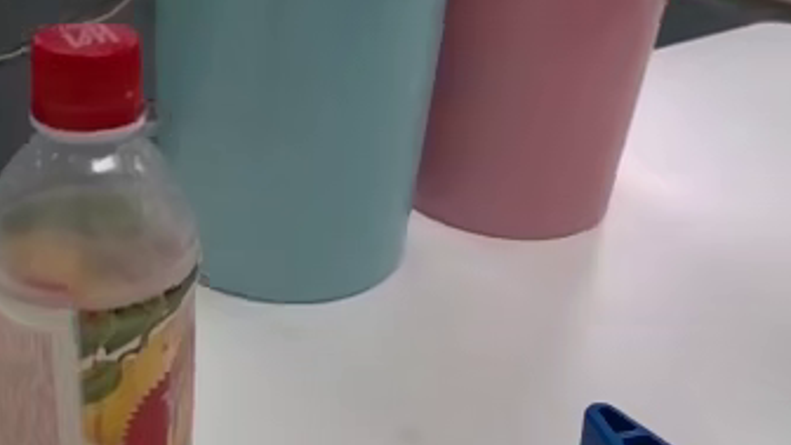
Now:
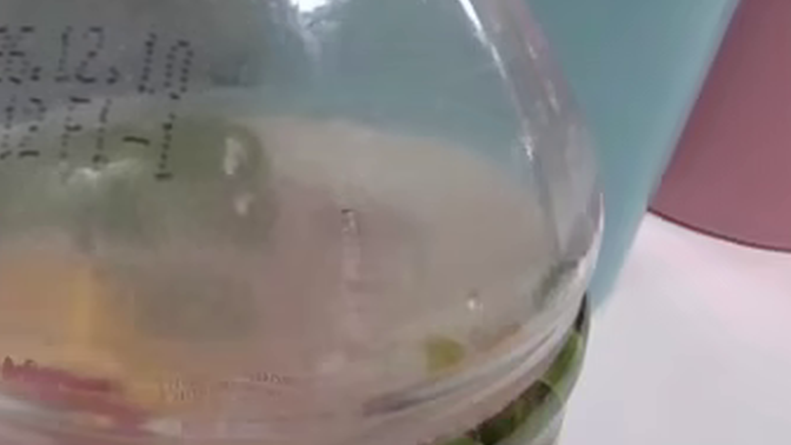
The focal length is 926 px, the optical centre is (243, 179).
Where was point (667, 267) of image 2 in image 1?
[430, 249]
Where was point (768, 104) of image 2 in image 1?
[481, 140]
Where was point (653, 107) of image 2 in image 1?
[368, 147]
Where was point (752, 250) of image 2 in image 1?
[493, 236]
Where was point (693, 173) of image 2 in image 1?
[448, 188]
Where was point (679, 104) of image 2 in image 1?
[390, 144]
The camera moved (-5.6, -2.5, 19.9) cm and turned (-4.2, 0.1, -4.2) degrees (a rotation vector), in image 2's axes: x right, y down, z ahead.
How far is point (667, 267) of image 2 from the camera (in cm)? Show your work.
Same point in image 1: (430, 249)
Lens distortion: small
Without the rotation = (430, 249) rotated by (4.2, -0.1, 4.2) degrees = (425, 194)
Parallax in x = 425 - 667 = -242 px
Pixels from centre = 425 - 243 = 182 px
Depth = (focal length * move right - pixels from centre * move ahead) / parallax = (926 * (-5.6) - 182 * 19.9) / (-242) = (-5185.6 - 3621.8) / (-242) = -8807.4 / (-242) = 36.4 cm
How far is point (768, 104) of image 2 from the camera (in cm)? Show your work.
Same point in image 1: (481, 140)
Lens distortion: small
Without the rotation = (481, 140) rotated by (4.2, -0.1, 4.2) degrees = (485, 89)
Parallax in x = 485 - 768 = -283 px
Pixels from centre = 485 - 243 = 242 px
Depth = (focal length * move right - pixels from centre * move ahead) / parallax = (926 * (-5.6) - 242 * 19.9) / (-283) = (-5185.6 - 4815.8) / (-283) = -10001.4 / (-283) = 35.3 cm
